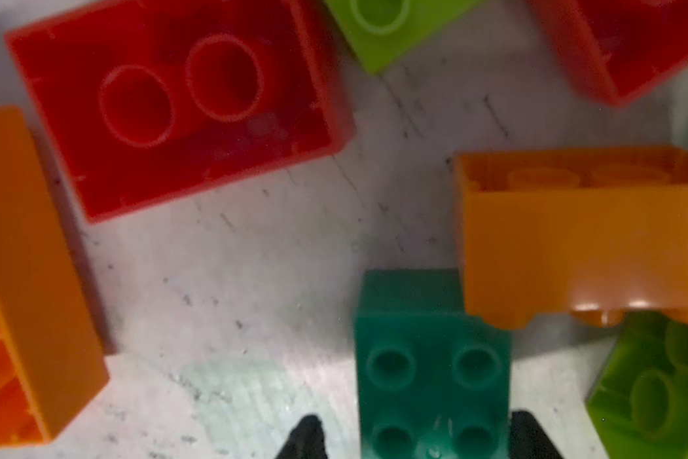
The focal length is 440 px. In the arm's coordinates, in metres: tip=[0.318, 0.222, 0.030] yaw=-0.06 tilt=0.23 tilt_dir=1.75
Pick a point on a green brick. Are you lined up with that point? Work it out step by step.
Green brick: at (431, 372)
Where the gripper would land: (409, 431)
Error right in the image ~ 0.004 m
Error up in the image ~ 0.014 m
Image right, in the arm's axes = (cos(yaw), sin(yaw)) = (cos(-0.06), sin(-0.06)) = (0.998, -0.060)
Image up, in the arm's axes = (-sin(yaw), cos(yaw)) = (0.060, 0.998)
Move = error right * image right + error up * image up = 0.004 * (0.998, -0.060) + 0.014 * (0.060, 0.998) = (0.005, 0.014) m
Target = tip + move = (0.318, 0.222) + (0.005, 0.014) = (0.323, 0.236) m
Distance to move = sqrt(0.005**2 + 0.014**2) = 0.015 m
Lined up (within 0.02 m)? 0.015 < 0.02, so yes
